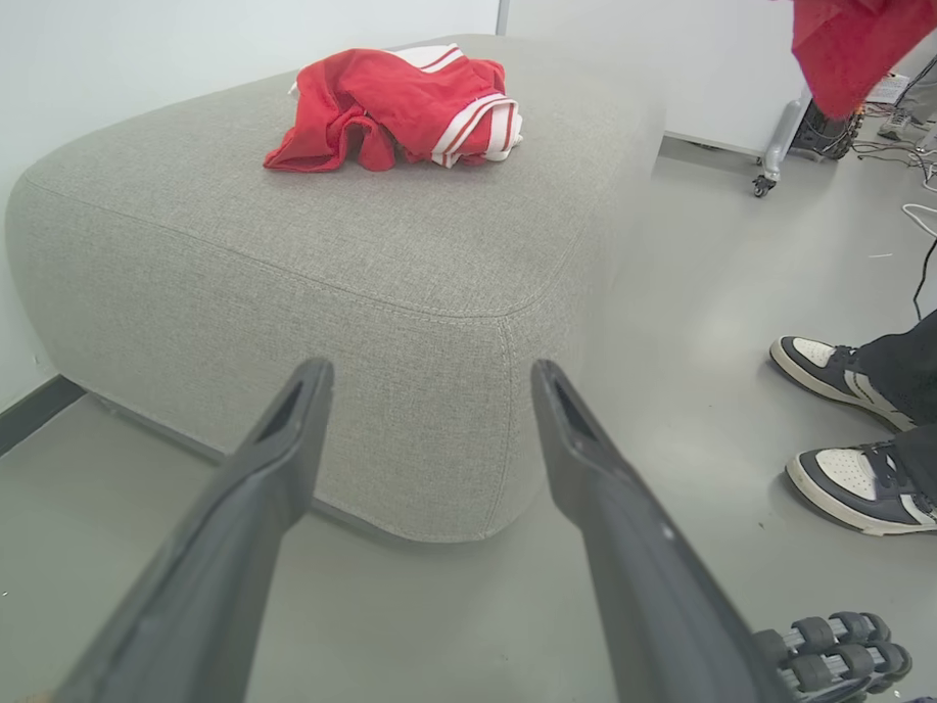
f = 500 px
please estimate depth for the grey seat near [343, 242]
Approximately 0.363 m.
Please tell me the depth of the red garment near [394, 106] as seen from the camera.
Approximately 0.388 m.
